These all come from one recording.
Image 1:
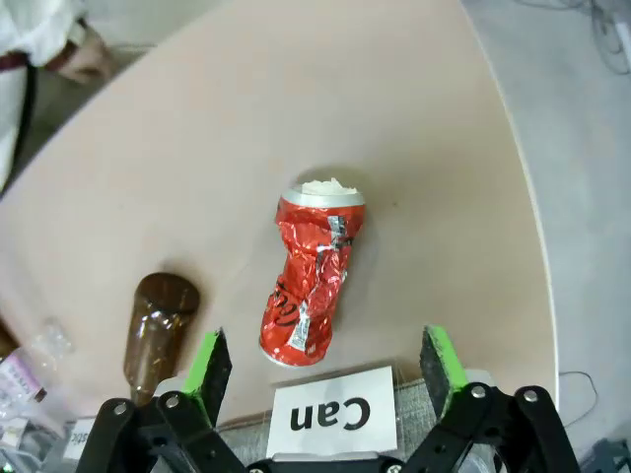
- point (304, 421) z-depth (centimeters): 27.8
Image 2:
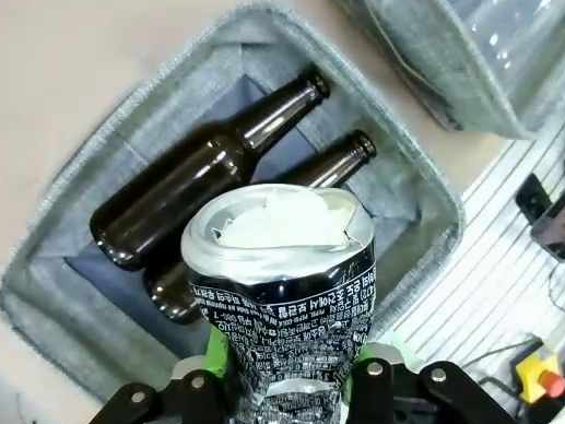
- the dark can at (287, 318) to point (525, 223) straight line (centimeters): 58.3
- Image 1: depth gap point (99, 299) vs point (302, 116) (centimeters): 9.2
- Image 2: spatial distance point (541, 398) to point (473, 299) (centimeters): 24.5
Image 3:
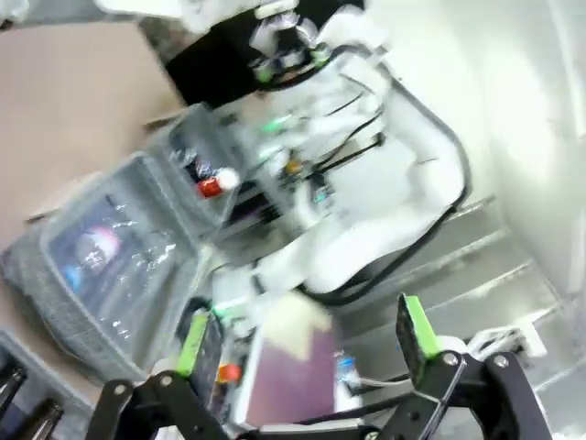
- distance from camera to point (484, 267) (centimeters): 322.3
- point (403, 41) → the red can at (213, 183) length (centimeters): 325.5
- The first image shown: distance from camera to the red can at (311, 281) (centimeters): 22.5
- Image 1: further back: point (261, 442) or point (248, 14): point (261, 442)
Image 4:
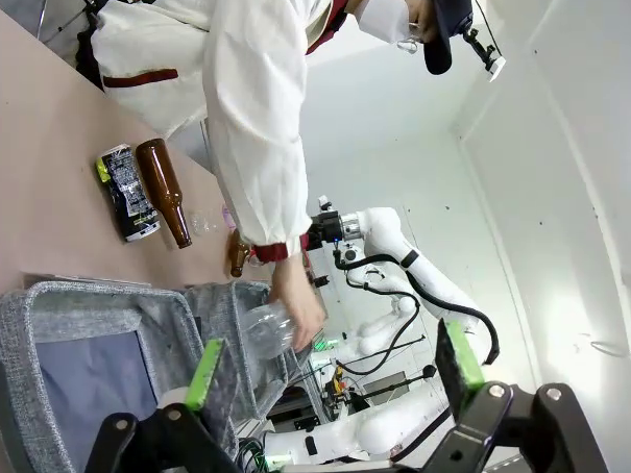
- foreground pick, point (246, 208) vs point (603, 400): point (246, 208)
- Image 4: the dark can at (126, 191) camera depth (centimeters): 46.9
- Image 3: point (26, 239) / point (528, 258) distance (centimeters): 398.7
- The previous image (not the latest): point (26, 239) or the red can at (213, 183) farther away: red can at (213, 183)
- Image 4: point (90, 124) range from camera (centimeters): 46.8
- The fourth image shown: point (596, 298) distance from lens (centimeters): 236.5
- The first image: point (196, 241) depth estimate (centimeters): 28.0
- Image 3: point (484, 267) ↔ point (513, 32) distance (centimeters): 241.6
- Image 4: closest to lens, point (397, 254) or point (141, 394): point (141, 394)
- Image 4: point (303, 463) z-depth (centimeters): 92.9
